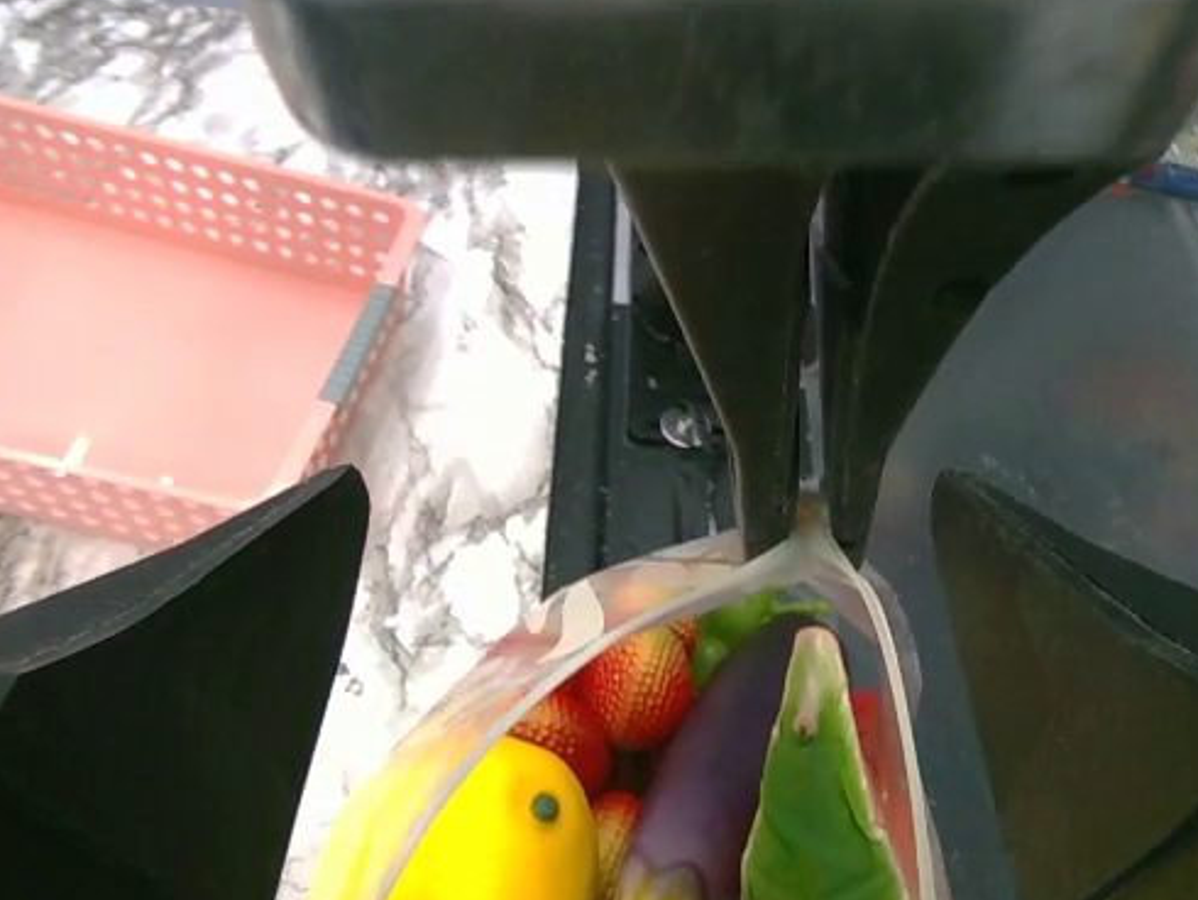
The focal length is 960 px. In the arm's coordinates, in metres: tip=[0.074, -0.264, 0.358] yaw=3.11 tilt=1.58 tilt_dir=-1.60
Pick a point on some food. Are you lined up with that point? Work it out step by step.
Food: pixel (636, 688)
Spot straight below the gripper: (646, 492)
Offset right in the image ≈ 0.016 m
Offset up in the image ≈ 0.023 m (measured parallel to the ground, though from here the point appears below the landing spot)
Image right, in the arm's axes = (cos(yaw), sin(yaw)) = (cos(3.11), sin(3.11)) = (-1.000, 0.032)
Image up, in the arm's axes = (-sin(yaw), cos(yaw)) = (-0.032, -1.000)
Move = offset right × image right + offset up × image up = 0.016 × (-1.000, 0.032) + 0.023 × (-0.032, -1.000) = (-0.017, -0.022) m
Goal = tip + move = (0.074, -0.264) + (-0.017, -0.022) = (0.057, -0.286) m
Distance to move = √((-0.017)² + (-0.022)²) = 0.028 m
Lined up (within 0.02 m)? 0.028 ≥ 0.02, so no
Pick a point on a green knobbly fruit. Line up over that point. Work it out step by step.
Green knobbly fruit: pixel (820, 871)
Spot straight below the gripper: (646, 492)
Offset right in the image ≈ 0.048 m
Offset up in the image ≈ -0.034 m
Image right, in the arm's axes = (cos(yaw), sin(yaw)) = (cos(3.11), sin(3.11)) = (-1.000, 0.032)
Image up, in the arm's axes = (-sin(yaw), cos(yaw)) = (-0.032, -1.000)
Move = offset right × image right + offset up × image up = 0.048 × (-1.000, 0.032) + (-0.034) × (-0.032, -1.000) = (-0.047, 0.036) m
Goal = tip + move = (0.074, -0.264) + (-0.047, 0.036) = (0.027, -0.228) m
Distance to move = √((-0.047)² + 0.036²) = 0.059 m
Lined up before moving (within 0.02 m)? 0.059 ≥ 0.02, so no
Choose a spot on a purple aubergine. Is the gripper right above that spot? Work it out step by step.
Purple aubergine: pixel (678, 884)
Spot straight below the gripper: (646, 492)
Offset right in the image ≈ 0.024 m
Offset up in the image ≈ -0.032 m
Image right, in the arm's axes = (cos(yaw), sin(yaw)) = (cos(3.11), sin(3.11)) = (-1.000, 0.032)
Image up, in the arm's axes = (-sin(yaw), cos(yaw)) = (-0.032, -1.000)
Move = offset right × image right + offset up × image up = 0.024 × (-1.000, 0.032) + (-0.032) × (-0.032, -1.000) = (-0.023, 0.033) m
Goal = tip + move = (0.074, -0.264) + (-0.023, 0.033) = (0.051, -0.231) m
Distance to move = √((-0.023)² + 0.033²) = 0.040 m
Lined up (within 0.02 m)? 0.040 ≥ 0.02, so no
